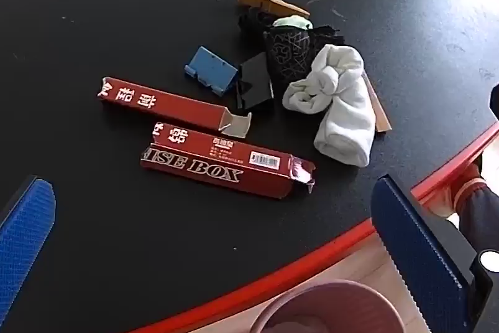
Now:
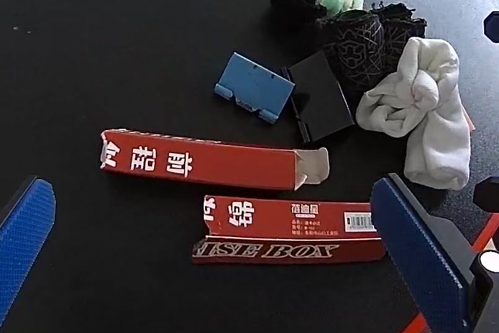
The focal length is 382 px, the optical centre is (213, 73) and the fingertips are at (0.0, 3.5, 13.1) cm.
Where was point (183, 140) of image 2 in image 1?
[153, 90]
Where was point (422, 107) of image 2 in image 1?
[326, 92]
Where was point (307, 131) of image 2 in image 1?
[242, 102]
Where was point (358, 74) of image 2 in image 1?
[286, 69]
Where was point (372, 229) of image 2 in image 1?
[271, 168]
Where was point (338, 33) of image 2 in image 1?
[272, 39]
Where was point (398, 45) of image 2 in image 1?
[318, 51]
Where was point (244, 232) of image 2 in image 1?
[177, 146]
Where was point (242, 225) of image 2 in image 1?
[177, 142]
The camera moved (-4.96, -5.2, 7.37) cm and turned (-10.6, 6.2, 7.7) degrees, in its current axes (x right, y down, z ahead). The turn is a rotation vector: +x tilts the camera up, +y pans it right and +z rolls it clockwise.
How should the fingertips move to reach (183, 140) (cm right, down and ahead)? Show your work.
Match in image 1: (153, 90)
Lens distortion: small
With the camera's turn undone = (153, 90) rotated by (10.6, -6.2, -7.7) degrees = (107, 30)
Disparity in y = 30 - 140 = -110 px
Pixels from centre = 30 - 73 = -43 px
Depth = (focal length · move down - pixels from centre · move ahead) / disparity = (382 · (-5.2) - (-43) · 7.37) / (-110) = (-1986.4 - (-316.91)) / (-110) = -1669.49 / (-110) = 15.2 cm
Right of the camera = (x - centre x) · depth / focal length = (183 - 213) · 15.2 / 382 = -1.2 cm
Down from the camera = (y - centre y) · depth / focal length = (140 - 73) · 15.2 / 382 = 2.7 cm
Offset = (right, down, depth) - fingertips = (-1.2, 2.7, 15.2) - (0.0, 3.5, 13.1) = (-1.2, -0.8, 2.1) cm
Between the fingers? no
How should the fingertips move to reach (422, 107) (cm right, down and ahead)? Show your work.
Match in image 1: (326, 92)
Lens distortion: too large to triangulate
Depth ≈ 14.6 cm
Right of the camera ≈ 9.0 cm
Down from the camera ≈ 1.5 cm
Offset = (right, down, depth) - fingertips = (9.0, 1.5, 14.6) - (0.0, 3.5, 13.1) = (9.0, -2.0, 1.5) cm
Between the fingers? no
